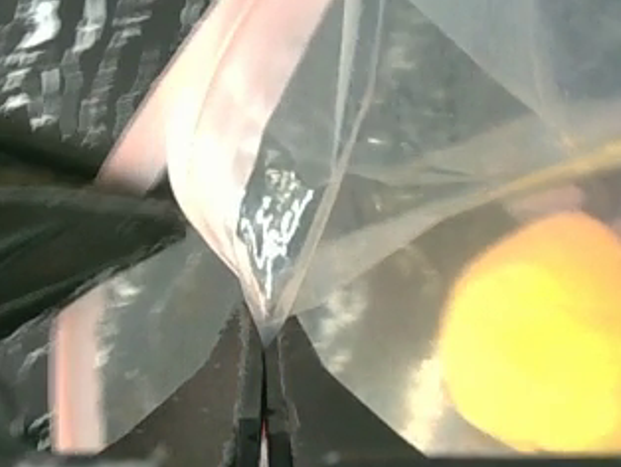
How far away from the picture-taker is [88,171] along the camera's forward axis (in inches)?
8.60

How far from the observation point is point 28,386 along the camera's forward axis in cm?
53.7

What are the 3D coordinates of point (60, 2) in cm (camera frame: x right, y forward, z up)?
(-18.2, 55.1, 16.7)

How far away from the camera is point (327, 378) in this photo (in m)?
0.11

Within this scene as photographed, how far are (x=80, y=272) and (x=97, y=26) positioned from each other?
359mm

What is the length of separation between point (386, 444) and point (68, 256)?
14.7 cm

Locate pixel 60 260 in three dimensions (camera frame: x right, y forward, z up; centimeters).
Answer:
(-6.9, 20.9, -0.7)

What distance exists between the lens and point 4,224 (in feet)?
0.64

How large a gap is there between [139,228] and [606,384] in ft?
0.48

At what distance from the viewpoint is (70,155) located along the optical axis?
21.6cm

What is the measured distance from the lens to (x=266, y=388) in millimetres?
104

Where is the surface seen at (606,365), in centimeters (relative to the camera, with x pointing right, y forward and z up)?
(9.0, 24.1, -4.0)

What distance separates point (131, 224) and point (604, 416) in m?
0.15

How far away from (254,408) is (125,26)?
462 mm

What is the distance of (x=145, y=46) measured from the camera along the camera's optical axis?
0.50 meters

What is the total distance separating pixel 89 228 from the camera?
20.6 centimetres

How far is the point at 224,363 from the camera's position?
11.2 centimetres
